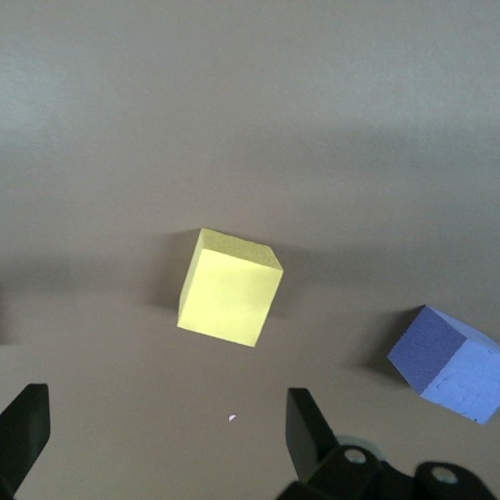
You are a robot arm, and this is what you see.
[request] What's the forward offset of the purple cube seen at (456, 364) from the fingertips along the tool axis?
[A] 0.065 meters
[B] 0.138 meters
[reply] B
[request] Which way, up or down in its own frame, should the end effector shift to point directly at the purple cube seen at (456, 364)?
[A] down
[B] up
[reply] A
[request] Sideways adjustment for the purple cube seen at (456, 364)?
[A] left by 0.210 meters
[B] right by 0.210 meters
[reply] B
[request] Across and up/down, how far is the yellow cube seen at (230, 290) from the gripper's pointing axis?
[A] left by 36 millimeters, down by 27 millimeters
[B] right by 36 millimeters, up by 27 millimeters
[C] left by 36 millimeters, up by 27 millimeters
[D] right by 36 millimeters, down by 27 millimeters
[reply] B
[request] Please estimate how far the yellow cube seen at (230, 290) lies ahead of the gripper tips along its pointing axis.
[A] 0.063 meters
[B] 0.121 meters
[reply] B
